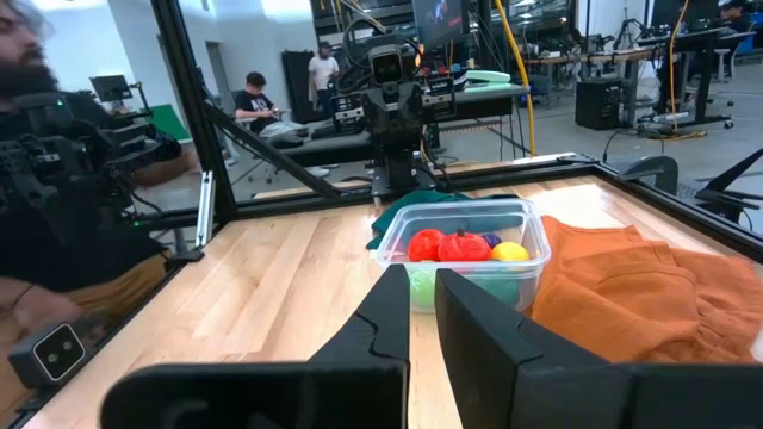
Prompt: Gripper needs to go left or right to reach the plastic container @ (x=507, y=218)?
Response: Right.

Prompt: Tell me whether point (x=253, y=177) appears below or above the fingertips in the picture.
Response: Above.

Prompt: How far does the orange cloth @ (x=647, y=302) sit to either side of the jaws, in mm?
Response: Right by 209 millimeters.

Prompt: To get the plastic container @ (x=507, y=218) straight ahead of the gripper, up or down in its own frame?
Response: Down.

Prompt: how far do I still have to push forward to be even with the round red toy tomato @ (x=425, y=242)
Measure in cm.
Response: 29.6 centimeters.

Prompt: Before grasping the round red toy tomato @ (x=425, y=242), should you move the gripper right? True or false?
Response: True.

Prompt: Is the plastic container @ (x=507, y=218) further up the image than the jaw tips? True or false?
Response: True.

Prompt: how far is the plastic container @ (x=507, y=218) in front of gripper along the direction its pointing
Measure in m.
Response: 0.377 meters.

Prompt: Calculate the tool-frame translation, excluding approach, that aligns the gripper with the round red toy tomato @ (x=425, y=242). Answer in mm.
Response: Right by 39 millimeters, then down by 119 millimeters.

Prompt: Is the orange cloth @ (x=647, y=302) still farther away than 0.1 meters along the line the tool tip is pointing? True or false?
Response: True.

